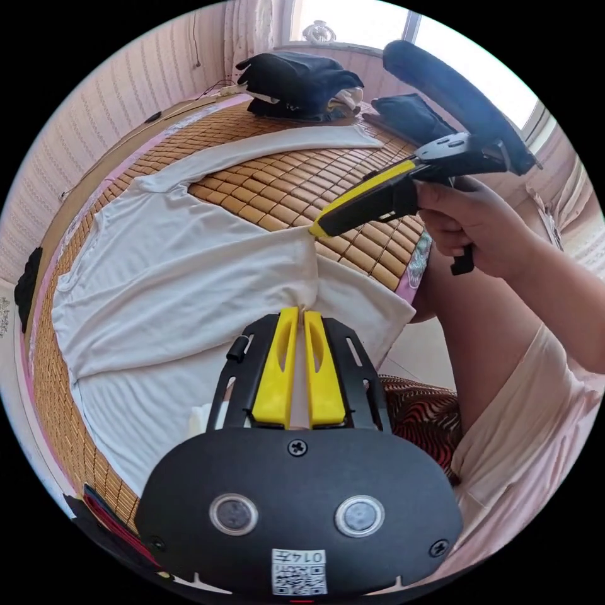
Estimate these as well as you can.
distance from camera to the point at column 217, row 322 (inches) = 6.2
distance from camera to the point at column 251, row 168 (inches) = 8.9
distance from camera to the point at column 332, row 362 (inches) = 3.3
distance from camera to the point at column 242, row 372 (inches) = 3.0
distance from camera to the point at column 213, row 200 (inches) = 8.1
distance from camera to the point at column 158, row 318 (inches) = 6.1
